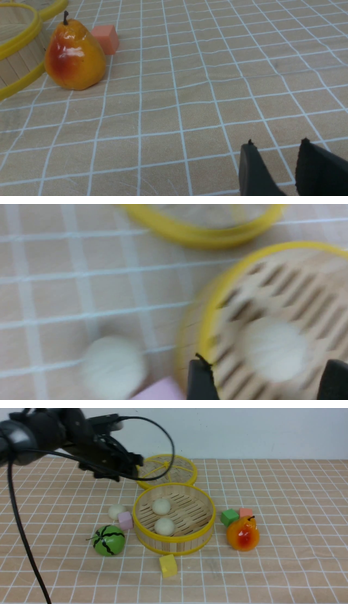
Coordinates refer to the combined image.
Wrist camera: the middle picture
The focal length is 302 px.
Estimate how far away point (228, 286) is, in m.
0.229
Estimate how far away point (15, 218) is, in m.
0.267
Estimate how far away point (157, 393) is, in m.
0.222
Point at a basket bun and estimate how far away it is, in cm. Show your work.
Pixel: (273, 349)
Edge pixels: (257, 373), (293, 324)
Size in the image = √((293 - 257)² + (373 - 324)²) = 61 px
True size ≈ 4.7 cm
Depth = focal length · true size / size in the image = 302 · 4.7 / 61 = 23.3 cm
